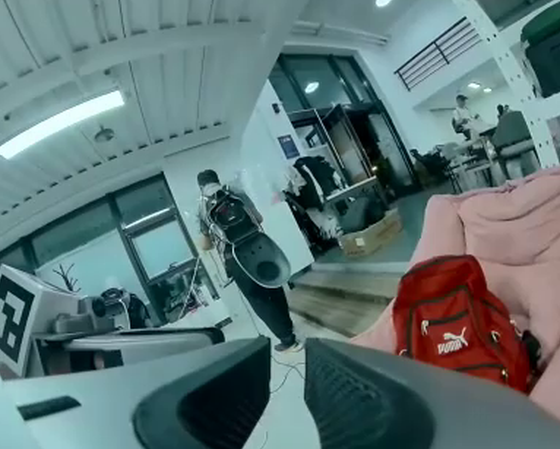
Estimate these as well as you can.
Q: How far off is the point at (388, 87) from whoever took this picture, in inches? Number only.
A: 190.2
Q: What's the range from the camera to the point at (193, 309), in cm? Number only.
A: 295.0
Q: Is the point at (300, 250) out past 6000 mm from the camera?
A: No
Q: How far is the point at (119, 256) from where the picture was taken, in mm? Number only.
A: 2930
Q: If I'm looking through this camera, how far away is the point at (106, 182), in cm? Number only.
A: 273.3
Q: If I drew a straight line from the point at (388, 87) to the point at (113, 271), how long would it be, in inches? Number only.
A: 278.7
